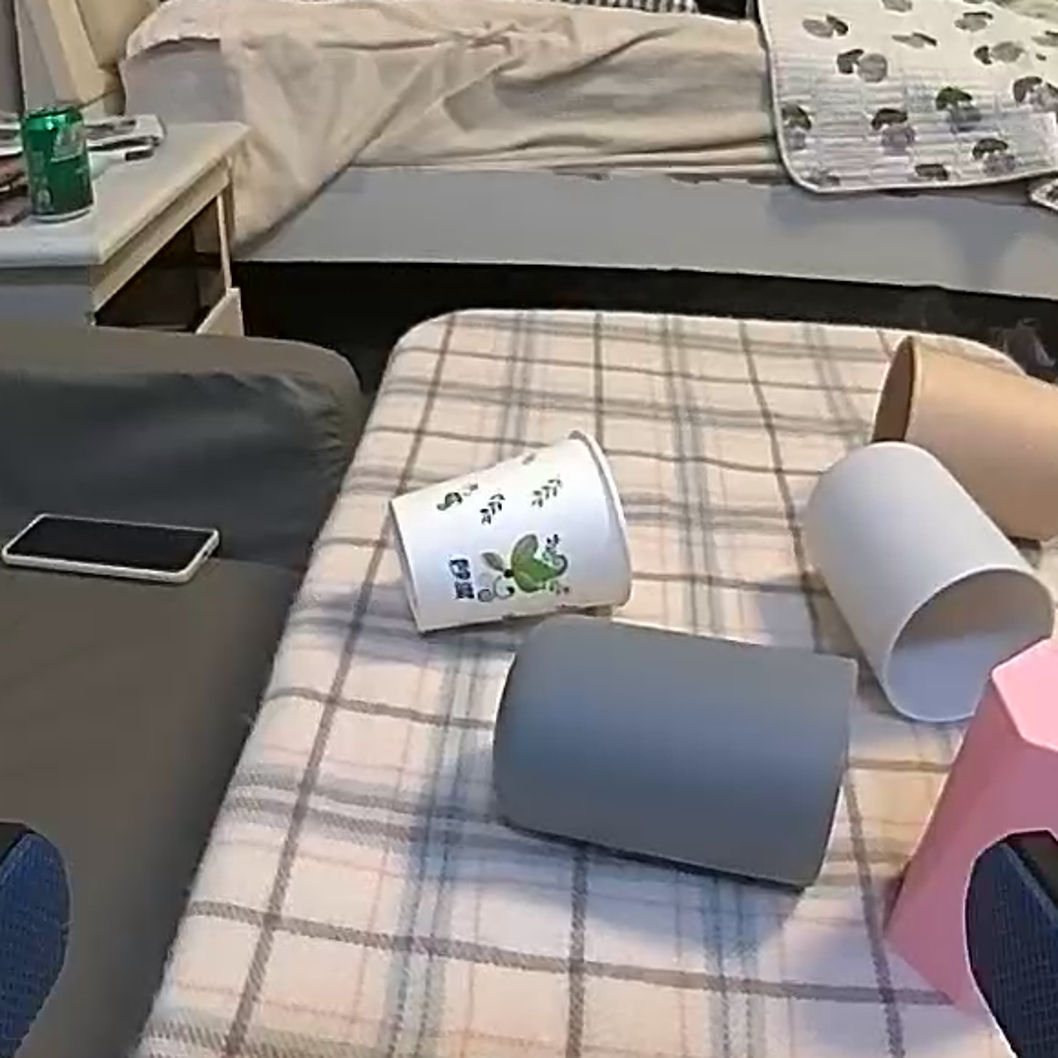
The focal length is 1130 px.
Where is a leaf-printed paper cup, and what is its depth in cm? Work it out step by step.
Position in the image: (508, 537)
Edge pixels: (406, 589), (623, 512)
Size in the image = sqrt((623 - 406)^2 + (589 - 512)^2) = 230 px
Real size ≈ 8.5 cm
Distance from the camera = focal length * real size / size in the image = 1130 * 8.5 / 230 = 41.8 cm
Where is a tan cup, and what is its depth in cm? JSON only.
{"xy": [985, 433], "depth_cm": 45.7}
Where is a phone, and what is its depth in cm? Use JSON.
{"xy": [110, 546], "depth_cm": 82.3}
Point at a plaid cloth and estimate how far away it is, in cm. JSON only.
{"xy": [557, 1026], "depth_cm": 29.1}
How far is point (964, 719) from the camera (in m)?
0.40
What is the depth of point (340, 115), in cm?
142.3
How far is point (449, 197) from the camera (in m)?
1.46
